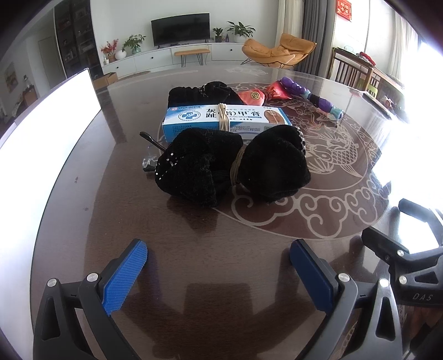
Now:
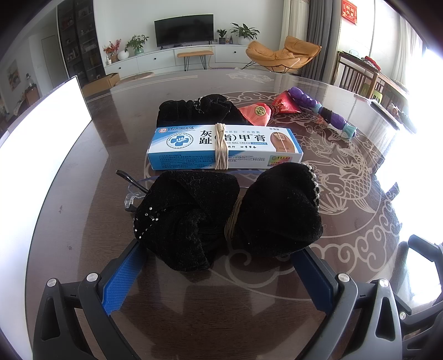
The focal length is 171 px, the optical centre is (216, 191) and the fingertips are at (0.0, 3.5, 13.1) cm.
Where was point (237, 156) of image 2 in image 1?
[237, 126]
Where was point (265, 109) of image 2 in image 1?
[260, 94]
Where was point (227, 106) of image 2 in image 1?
[227, 90]
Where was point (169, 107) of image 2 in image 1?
[178, 91]
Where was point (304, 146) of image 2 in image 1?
[294, 124]
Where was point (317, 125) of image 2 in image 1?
[306, 109]
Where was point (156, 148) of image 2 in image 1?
[170, 121]
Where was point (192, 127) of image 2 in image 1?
[198, 106]
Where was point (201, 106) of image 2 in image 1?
[205, 91]
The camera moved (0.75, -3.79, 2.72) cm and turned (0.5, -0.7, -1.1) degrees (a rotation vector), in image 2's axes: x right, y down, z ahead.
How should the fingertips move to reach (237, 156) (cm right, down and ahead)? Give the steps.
Same point in image 1: (237, 126)
Lens distortion: too large to triangulate
Estimated depth: about 15.3 cm
Right of the camera = (x - centre x) * depth / focal length = (237 - 216) * 15.3 / 171 = 1.9 cm
Down from the camera = (y - centre y) * depth / focal length = (156 - 191) * 15.3 / 171 = -3.1 cm
Offset = (right, down, depth) - fingertips = (1.9, -3.1, 15.3) - (0.0, 3.5, 13.1) = (1.9, -6.6, 2.2) cm
Would the fingertips close on that exact spot? no
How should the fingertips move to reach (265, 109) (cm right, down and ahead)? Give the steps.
Same point in image 1: (260, 94)
Lens distortion: too large to triangulate
Estimated depth: about 19.7 cm
Right of the camera: about 6.4 cm
Down from the camera: about -10.6 cm
Offset = (right, down, depth) - fingertips = (6.4, -10.6, 19.7) - (0.0, 3.5, 13.1) = (6.4, -14.1, 6.6) cm
Would the fingertips close on that exact spot? no
